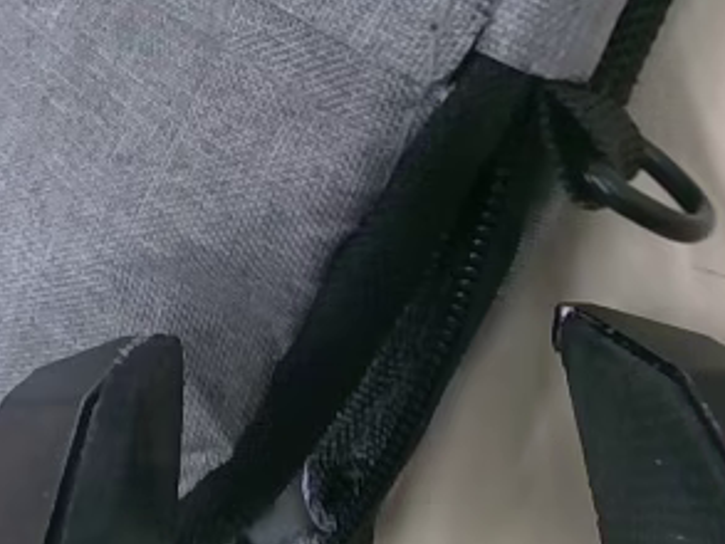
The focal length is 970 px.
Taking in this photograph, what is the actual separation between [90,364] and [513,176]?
48mm

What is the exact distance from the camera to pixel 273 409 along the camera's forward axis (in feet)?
0.38

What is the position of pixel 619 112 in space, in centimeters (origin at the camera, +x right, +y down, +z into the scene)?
(2.4, -1.5, 9.6)

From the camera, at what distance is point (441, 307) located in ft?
0.33

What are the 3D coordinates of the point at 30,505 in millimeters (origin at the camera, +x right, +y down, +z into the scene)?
(-22, 15, 63)

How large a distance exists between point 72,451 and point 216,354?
0.04 m

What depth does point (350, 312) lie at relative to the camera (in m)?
0.10

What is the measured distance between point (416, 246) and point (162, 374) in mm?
28

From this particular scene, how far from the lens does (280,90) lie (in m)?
0.10

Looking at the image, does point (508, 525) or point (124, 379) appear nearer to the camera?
point (124, 379)

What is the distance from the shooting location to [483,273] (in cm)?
9.9

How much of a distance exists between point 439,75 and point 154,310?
4.1cm

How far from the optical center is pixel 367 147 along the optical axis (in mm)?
92

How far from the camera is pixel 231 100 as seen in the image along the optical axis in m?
0.10

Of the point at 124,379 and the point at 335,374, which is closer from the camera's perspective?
the point at 124,379

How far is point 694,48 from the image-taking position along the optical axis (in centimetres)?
10.9

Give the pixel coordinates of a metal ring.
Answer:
[634,201]
